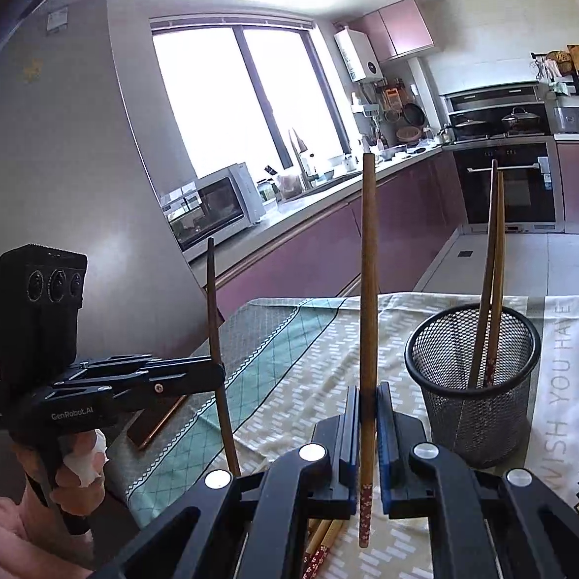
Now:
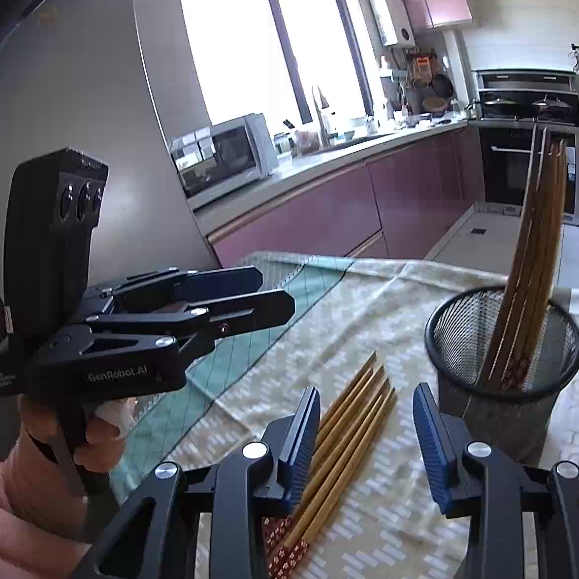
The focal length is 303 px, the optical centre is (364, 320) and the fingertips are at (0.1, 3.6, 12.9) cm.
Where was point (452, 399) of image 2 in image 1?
[441, 407]
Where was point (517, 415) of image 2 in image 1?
[492, 413]
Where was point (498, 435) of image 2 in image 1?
[478, 432]
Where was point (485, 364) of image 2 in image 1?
[469, 375]
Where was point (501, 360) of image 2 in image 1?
[474, 368]
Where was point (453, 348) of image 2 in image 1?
[435, 364]
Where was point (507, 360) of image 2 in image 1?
[481, 367]
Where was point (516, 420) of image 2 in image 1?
[492, 417]
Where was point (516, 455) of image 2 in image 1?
[502, 450]
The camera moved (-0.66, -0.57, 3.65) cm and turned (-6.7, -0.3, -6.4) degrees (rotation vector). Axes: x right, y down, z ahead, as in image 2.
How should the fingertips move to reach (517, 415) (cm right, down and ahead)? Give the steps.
Same point in image 1: (492, 413)
Lens distortion: too large to triangulate
Depth by eye ≈ 13.3 cm
Right of the camera ≈ 7.7 cm
Down from the camera ≈ 4.8 cm
From the fingertips = (right, down, depth) − fingertips = (7.7, 4.8, 13.3) − (0.1, 3.6, 12.9) = (7.6, 1.2, 0.4) cm
Between the fingers? no
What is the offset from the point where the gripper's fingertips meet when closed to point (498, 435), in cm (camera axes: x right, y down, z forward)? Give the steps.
Same point in image 1: (478, 432)
Lens distortion: too large to triangulate
Depth by eye ≈ 15.0 cm
Right of the camera ≈ 7.6 cm
Down from the camera ≈ 6.5 cm
From the fingertips = (right, down, depth) − fingertips = (7.6, 6.5, 15.0) − (0.1, 3.6, 12.9) = (7.5, 2.9, 2.1) cm
Between the fingers? no
